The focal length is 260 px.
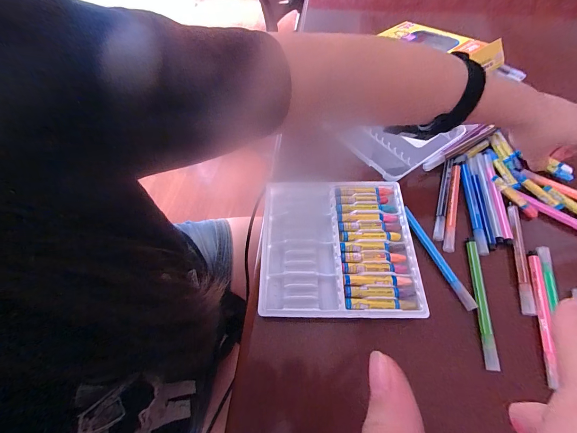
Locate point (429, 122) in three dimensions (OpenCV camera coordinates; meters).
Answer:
(0.150, -0.100, 0.281)

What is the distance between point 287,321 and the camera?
0.297 metres

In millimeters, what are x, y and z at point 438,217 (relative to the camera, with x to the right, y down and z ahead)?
(183, 1, 322)

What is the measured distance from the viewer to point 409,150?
38.5 centimetres

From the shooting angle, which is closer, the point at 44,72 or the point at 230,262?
the point at 44,72

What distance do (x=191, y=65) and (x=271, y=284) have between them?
8.58 inches

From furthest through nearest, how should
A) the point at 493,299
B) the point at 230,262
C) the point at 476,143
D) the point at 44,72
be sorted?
1. the point at 230,262
2. the point at 476,143
3. the point at 493,299
4. the point at 44,72

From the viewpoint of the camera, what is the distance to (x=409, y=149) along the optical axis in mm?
386

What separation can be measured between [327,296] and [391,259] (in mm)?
81

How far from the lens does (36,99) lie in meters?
0.191

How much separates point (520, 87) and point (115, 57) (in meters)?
0.364

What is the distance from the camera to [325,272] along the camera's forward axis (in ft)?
0.953

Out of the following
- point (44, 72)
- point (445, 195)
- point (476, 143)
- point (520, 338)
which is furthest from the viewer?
point (476, 143)

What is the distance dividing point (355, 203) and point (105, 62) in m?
0.268

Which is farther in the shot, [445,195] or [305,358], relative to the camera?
[445,195]

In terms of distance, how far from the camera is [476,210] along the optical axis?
32.4 cm

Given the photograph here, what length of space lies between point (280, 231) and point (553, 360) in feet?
0.921

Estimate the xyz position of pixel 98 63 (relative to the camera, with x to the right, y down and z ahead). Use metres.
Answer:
(-0.130, -0.105, 0.181)

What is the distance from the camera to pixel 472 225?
31.6cm

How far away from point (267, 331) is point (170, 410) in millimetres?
126

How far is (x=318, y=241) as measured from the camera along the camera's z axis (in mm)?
308

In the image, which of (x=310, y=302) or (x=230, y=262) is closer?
(x=310, y=302)

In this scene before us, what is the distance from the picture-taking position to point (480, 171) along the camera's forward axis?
0.350m
